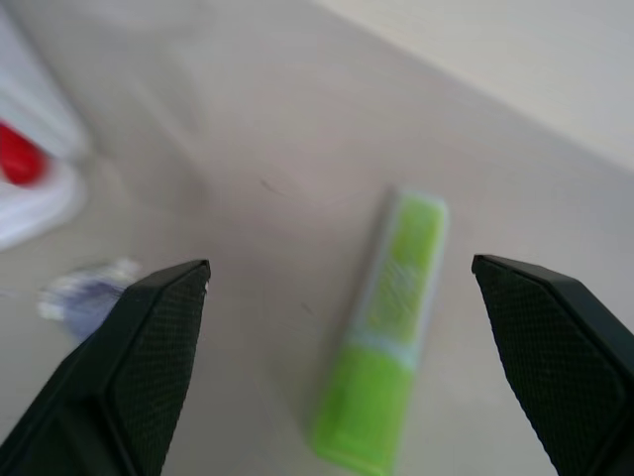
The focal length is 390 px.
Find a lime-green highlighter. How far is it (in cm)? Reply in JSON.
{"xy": [355, 431], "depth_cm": 13.7}
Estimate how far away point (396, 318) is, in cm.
16.5
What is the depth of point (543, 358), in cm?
7.2
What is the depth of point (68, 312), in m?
0.144
